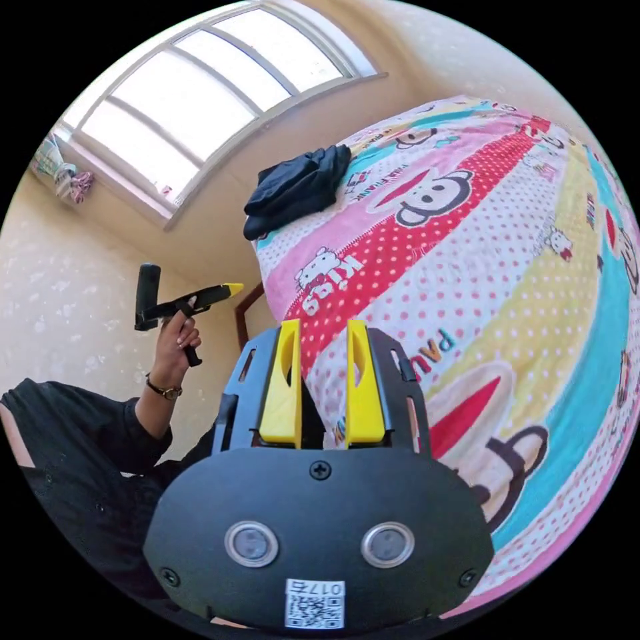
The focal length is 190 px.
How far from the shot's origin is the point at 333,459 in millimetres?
46

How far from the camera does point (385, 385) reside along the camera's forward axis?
0.076 m

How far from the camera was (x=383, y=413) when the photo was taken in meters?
0.065

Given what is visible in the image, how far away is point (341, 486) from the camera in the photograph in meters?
0.040

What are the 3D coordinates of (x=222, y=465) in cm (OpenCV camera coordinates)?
(-3.0, 4.2, 4.3)

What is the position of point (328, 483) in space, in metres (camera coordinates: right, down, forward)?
(0.002, 0.043, 0.041)

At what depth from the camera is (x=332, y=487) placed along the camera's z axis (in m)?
0.040

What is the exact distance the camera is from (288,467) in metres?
0.044

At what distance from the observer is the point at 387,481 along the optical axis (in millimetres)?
40

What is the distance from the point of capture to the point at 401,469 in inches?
1.67

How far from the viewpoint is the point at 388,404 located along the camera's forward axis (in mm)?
68
